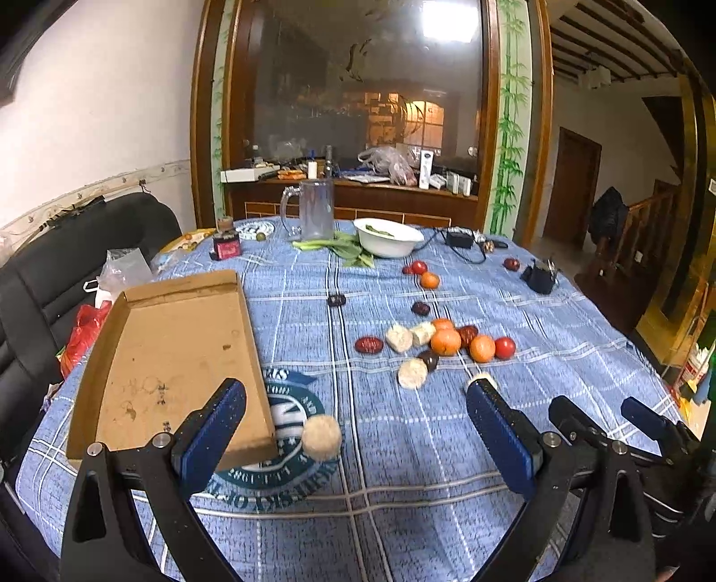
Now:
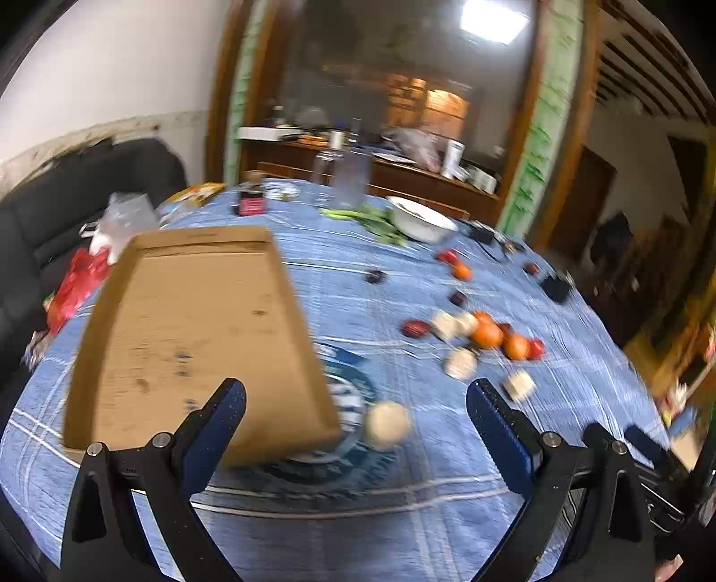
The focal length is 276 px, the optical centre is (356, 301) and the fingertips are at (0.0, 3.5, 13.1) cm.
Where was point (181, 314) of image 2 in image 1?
[162, 354]
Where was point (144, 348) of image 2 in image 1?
[133, 385]
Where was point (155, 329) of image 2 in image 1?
[141, 368]
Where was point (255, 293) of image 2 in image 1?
[222, 330]
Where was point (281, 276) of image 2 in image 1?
[245, 312]
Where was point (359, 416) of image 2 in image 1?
[301, 430]
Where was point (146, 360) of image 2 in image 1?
[134, 394]
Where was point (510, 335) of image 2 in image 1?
[474, 337]
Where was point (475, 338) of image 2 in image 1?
[433, 346]
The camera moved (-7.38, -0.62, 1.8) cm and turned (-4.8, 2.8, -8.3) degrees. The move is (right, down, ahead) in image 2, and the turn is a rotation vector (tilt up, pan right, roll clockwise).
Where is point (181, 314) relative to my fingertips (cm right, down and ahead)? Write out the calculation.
In image 1: (162, 354)
Lens distortion: too large to triangulate
Estimated depth ≈ 24.4 cm
Right of the camera ≈ -18.1 cm
Down from the camera ≈ 1.3 cm
From the fingertips = (right, down, depth) − fingertips = (-18.1, 1.3, 24.4) − (0.0, 3.5, 13.1) = (-18.1, -2.2, 11.3) cm
Would the fingertips close on that exact spot? no
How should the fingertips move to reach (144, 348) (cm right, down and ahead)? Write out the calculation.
In image 1: (133, 385)
Lens distortion: too large to triangulate
Estimated depth ≈ 19.5 cm
Right of the camera ≈ -19.5 cm
Down from the camera ≈ 4.4 cm
From the fingertips = (right, down, depth) − fingertips = (-19.5, 4.4, 19.5) − (0.0, 3.5, 13.1) = (-19.5, 0.9, 6.4) cm
Would the fingertips close on that exact spot? no
